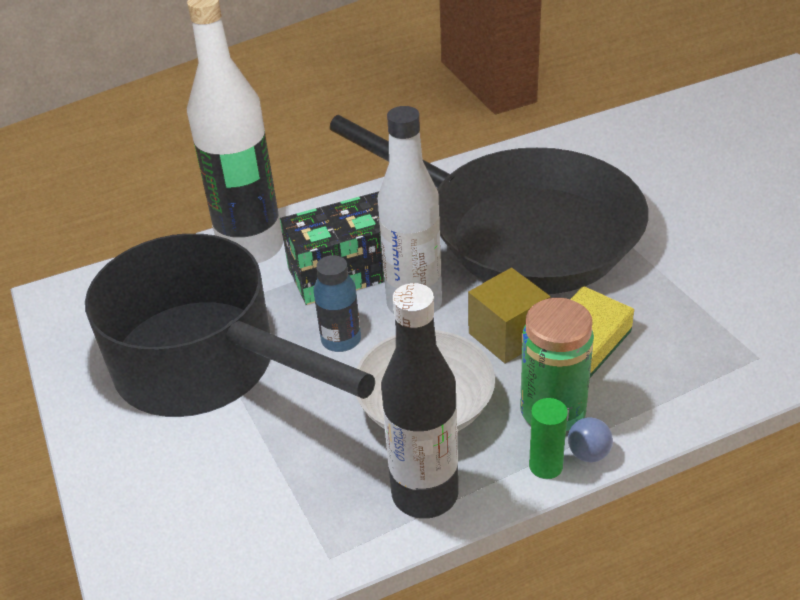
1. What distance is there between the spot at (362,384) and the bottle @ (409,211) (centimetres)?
21.1 centimetres
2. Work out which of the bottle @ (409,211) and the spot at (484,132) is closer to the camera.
the bottle @ (409,211)
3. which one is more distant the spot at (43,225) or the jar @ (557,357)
the spot at (43,225)
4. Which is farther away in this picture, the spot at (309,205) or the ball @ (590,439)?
the spot at (309,205)
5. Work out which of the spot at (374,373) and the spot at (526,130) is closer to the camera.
the spot at (374,373)
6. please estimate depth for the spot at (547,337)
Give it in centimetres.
85.8 centimetres
